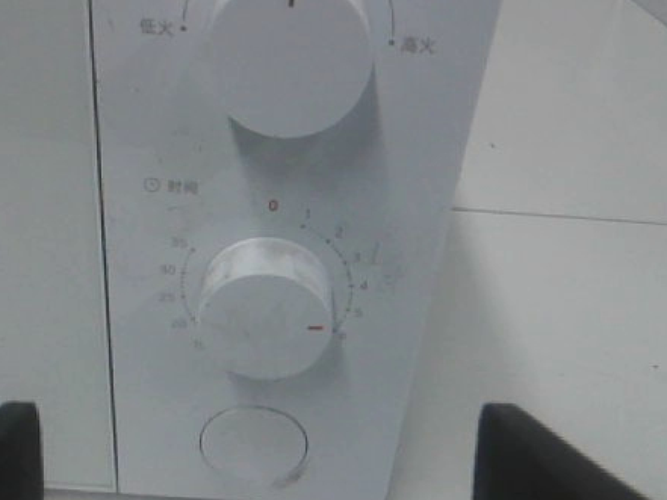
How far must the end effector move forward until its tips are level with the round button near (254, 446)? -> Close to 4.4 in.
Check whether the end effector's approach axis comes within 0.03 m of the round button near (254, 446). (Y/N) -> N
